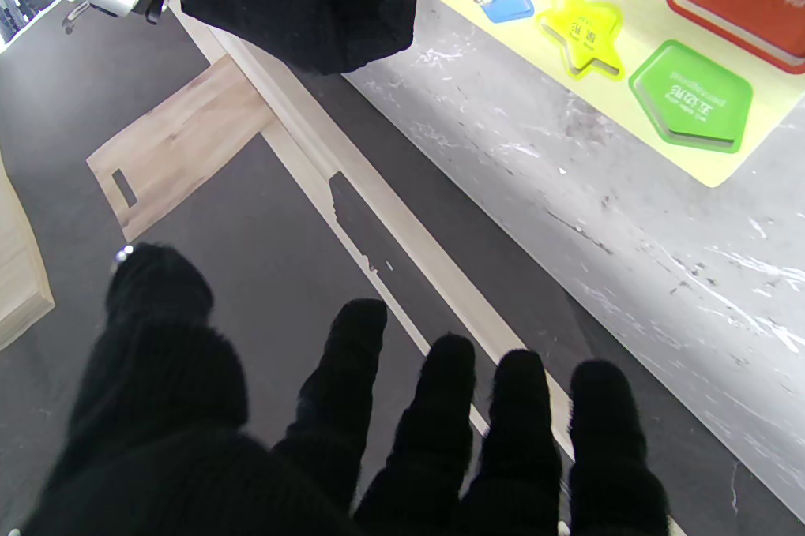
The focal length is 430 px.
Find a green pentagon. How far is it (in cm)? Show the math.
Pixel: (694, 98)
Edges: (636, 70), (744, 133)
Span in pixels = √((744 - 636)² + (133 - 70)²) = 125 px
True span ≈ 4.6 cm
Distance from the camera = focal length × true span / span in pixels = 430 × 4.6 / 125 = 15.8 cm
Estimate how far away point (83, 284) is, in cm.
62.0
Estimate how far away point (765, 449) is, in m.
0.324
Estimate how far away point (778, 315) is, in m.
0.211
